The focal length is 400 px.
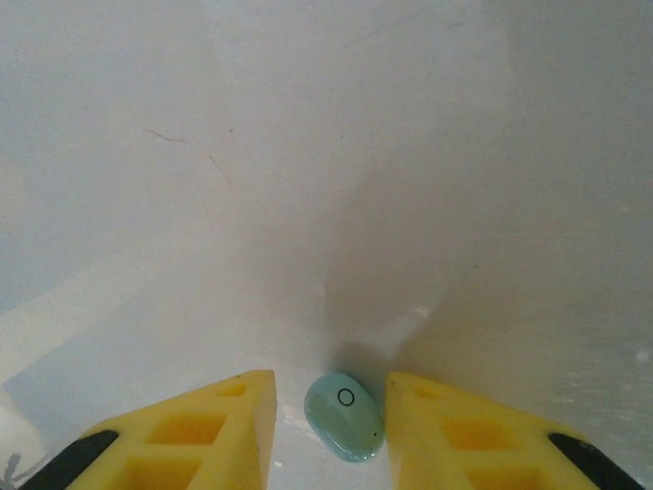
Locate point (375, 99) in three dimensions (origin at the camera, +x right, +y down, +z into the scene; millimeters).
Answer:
(9, -24, 66)

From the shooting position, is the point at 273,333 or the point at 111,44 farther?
the point at 273,333

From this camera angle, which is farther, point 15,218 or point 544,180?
point 15,218

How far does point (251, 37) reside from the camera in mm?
71

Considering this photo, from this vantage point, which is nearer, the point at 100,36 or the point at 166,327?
the point at 100,36

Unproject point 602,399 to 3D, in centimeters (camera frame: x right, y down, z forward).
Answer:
(5.1, 2.8, 7.3)

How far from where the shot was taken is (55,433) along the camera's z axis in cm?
26.2

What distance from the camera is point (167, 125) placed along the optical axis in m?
0.090

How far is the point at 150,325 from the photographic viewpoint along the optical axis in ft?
0.445

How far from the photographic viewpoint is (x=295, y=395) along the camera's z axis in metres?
0.116

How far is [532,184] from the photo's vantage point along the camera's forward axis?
0.062m

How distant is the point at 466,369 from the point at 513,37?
0.062 meters

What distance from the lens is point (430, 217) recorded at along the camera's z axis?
7.2 cm

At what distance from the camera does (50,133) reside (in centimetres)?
11.1

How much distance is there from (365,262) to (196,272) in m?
0.052

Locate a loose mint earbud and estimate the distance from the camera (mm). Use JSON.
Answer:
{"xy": [345, 417], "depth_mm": 91}

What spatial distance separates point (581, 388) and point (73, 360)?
0.200 m

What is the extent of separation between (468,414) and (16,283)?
19.0 centimetres
